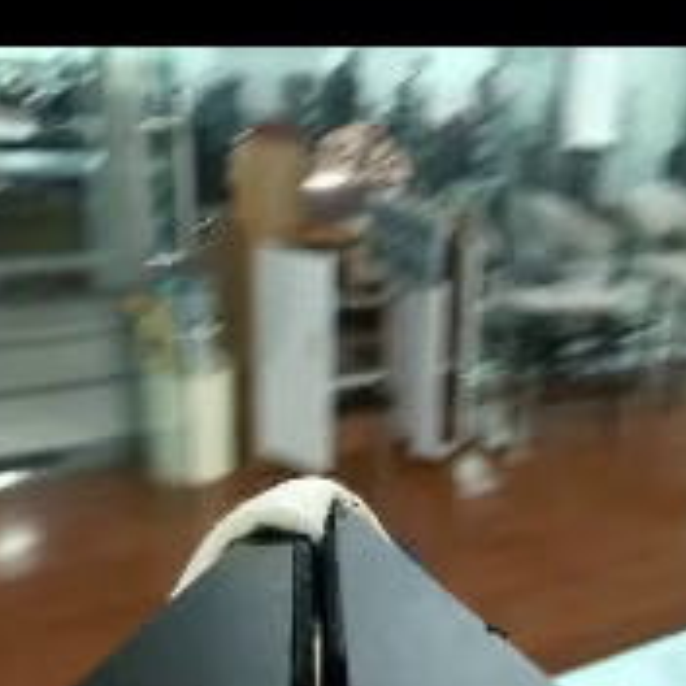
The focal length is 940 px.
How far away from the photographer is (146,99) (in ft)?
8.01

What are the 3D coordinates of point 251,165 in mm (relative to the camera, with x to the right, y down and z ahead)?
(-236, -456, 2430)

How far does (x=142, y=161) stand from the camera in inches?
97.45

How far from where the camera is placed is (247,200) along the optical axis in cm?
245.9

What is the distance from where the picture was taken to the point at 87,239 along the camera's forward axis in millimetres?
2476

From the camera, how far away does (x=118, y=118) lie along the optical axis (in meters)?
2.42

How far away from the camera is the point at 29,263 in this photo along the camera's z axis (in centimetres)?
243.1

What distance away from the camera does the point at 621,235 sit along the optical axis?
3.19m

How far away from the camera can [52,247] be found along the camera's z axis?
245.0cm

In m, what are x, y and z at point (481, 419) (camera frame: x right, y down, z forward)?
(0.398, 0.219, 2.696)

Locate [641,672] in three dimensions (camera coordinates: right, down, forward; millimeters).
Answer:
(361, 399, 1121)

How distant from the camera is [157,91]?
245.3 cm
